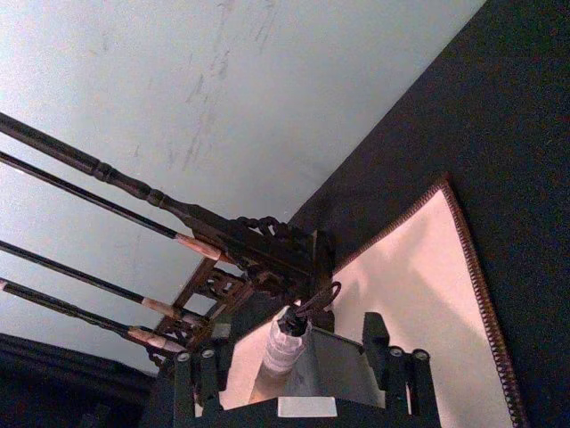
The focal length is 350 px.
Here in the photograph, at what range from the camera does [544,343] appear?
0.457 feet

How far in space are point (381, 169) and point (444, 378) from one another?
19.1cm

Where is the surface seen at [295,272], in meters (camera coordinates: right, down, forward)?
(0.010, 0.048, 0.290)

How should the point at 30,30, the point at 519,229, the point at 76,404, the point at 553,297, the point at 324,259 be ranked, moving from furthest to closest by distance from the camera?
1. the point at 76,404
2. the point at 30,30
3. the point at 324,259
4. the point at 519,229
5. the point at 553,297

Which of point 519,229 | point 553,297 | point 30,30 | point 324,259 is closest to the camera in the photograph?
point 553,297

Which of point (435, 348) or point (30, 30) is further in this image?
point (30, 30)

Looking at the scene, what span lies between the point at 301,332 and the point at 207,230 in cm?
16.6

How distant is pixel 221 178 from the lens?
18.06 inches

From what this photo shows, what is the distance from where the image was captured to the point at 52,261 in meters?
0.330

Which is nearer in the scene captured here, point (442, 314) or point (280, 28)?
point (442, 314)

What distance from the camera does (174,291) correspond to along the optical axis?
0.678 meters

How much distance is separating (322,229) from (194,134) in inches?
7.40

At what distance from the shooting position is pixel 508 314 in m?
0.157

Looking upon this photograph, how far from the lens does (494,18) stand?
25.7 centimetres

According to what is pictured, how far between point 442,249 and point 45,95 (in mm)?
442

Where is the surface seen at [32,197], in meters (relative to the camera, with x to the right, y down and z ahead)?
(-0.380, -0.026, 0.527)

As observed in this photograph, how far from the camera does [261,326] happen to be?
0.404 m

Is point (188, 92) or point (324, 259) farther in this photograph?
point (188, 92)

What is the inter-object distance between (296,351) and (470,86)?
0.751ft

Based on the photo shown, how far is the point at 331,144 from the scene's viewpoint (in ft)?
1.312

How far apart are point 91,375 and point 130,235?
0.632 meters

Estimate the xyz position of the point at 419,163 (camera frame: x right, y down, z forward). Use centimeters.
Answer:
(10.5, -3.9, 26.9)

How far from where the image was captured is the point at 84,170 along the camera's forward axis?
0.815ft
